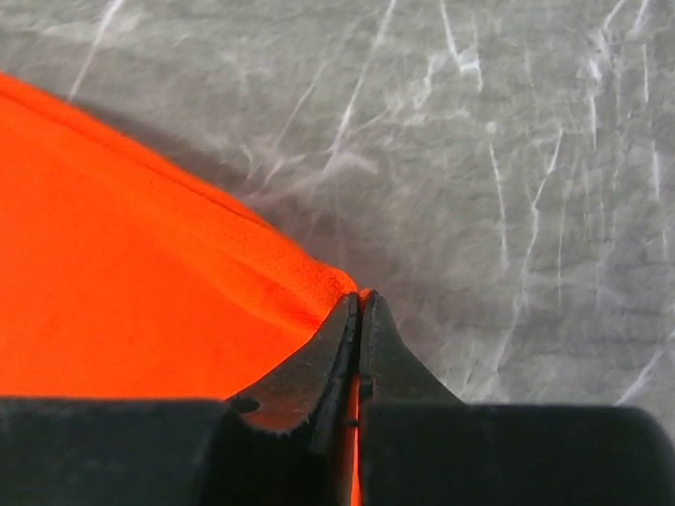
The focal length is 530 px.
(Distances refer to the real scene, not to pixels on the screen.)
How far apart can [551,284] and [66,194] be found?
0.21 metres

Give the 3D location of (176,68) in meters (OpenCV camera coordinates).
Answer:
(-0.072, -0.083, 0.242)

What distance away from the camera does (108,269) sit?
22.5cm

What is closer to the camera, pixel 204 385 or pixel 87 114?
pixel 204 385

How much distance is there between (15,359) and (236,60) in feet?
0.52

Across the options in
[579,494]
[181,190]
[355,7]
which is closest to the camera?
[579,494]

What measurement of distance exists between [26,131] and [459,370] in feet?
0.69

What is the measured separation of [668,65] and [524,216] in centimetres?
9.6

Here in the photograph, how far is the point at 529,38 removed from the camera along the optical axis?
23.1cm

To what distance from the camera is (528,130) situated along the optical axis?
0.761 feet

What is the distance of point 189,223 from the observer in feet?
0.69

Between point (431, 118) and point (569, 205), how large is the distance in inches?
2.91

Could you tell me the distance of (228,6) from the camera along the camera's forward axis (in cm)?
24.0

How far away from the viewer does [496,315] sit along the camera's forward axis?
0.23m

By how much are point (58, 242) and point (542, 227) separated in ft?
0.68

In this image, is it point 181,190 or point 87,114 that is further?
point 87,114

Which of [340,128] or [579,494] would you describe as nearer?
[579,494]

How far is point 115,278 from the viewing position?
0.22m

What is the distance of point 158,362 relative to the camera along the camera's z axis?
224 millimetres

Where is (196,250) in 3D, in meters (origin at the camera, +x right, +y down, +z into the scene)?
(-0.055, -0.001, 0.213)

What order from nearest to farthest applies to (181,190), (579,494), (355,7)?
(579,494)
(181,190)
(355,7)

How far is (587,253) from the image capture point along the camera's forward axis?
232 mm

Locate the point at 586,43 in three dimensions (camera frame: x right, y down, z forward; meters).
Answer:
(0.113, -0.095, 0.229)
